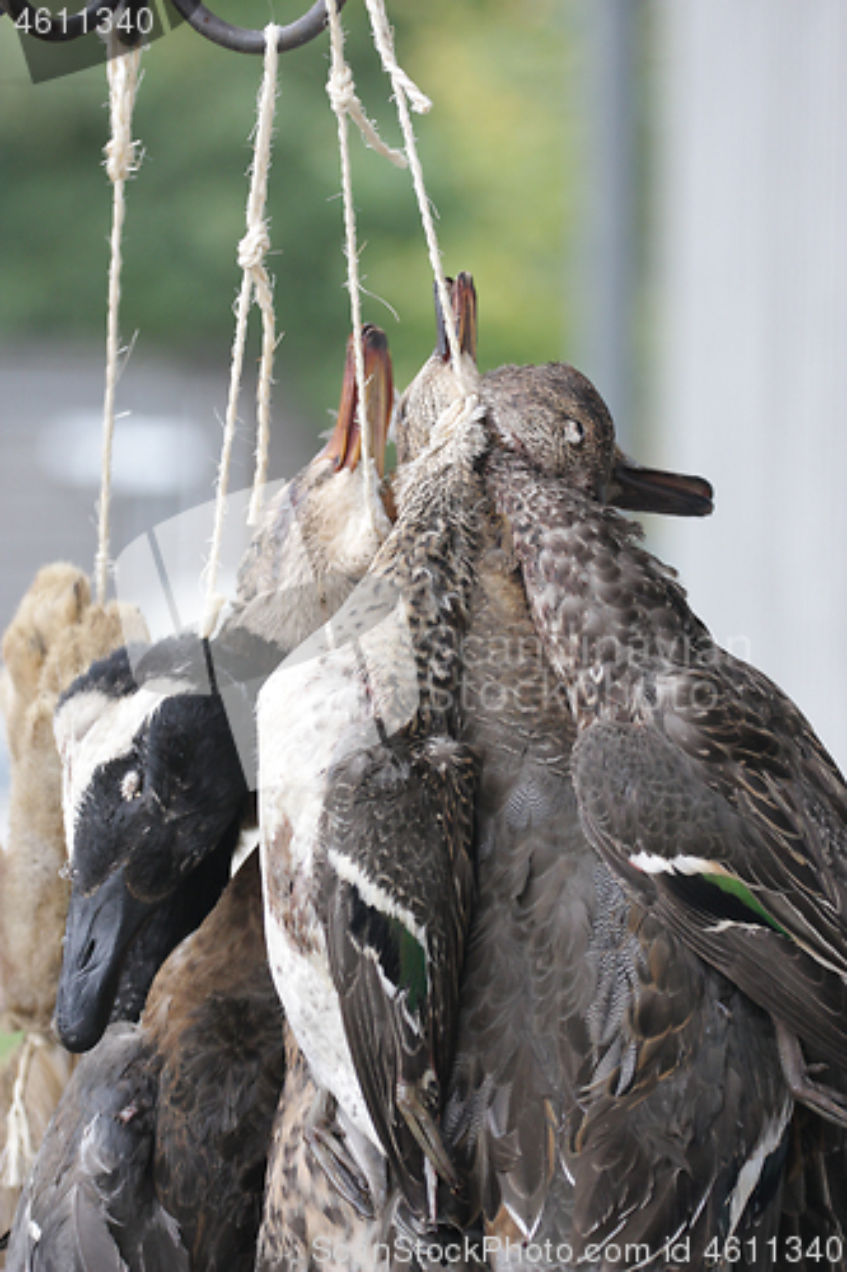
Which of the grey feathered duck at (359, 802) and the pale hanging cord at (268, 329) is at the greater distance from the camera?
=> the pale hanging cord
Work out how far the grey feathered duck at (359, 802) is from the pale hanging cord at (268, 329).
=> 0.189 metres
